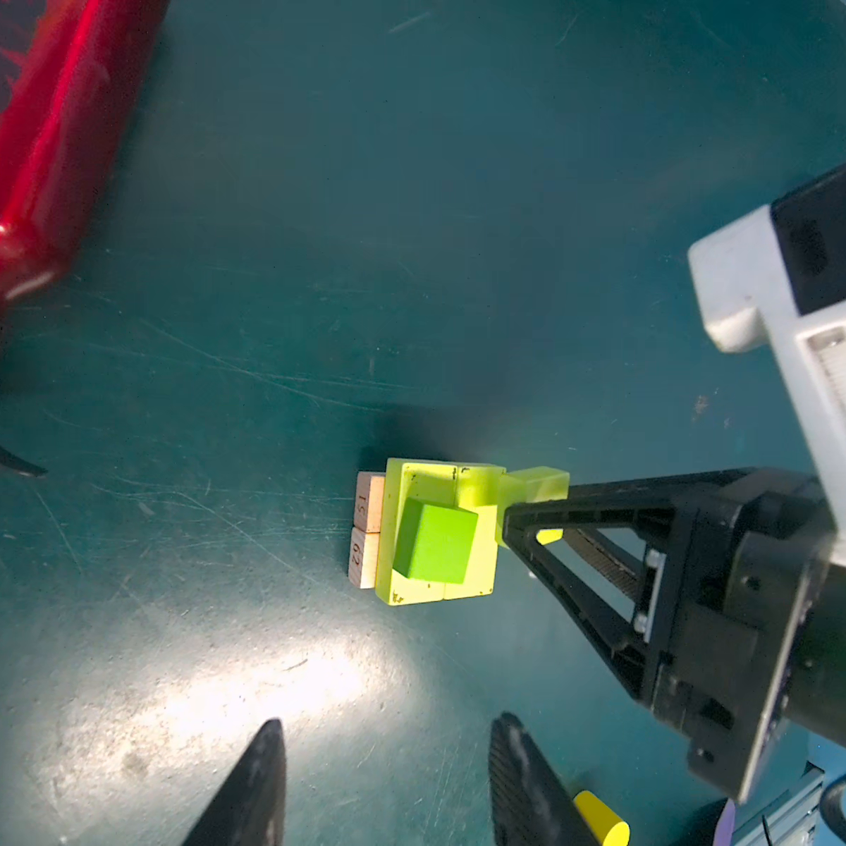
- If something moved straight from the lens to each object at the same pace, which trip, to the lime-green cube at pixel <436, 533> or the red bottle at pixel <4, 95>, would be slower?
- The lime-green cube.
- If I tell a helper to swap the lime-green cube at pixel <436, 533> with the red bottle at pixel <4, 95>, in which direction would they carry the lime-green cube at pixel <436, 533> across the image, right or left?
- Left.
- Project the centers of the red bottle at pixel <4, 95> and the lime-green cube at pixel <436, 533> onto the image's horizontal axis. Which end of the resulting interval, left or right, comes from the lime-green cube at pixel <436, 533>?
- Right.
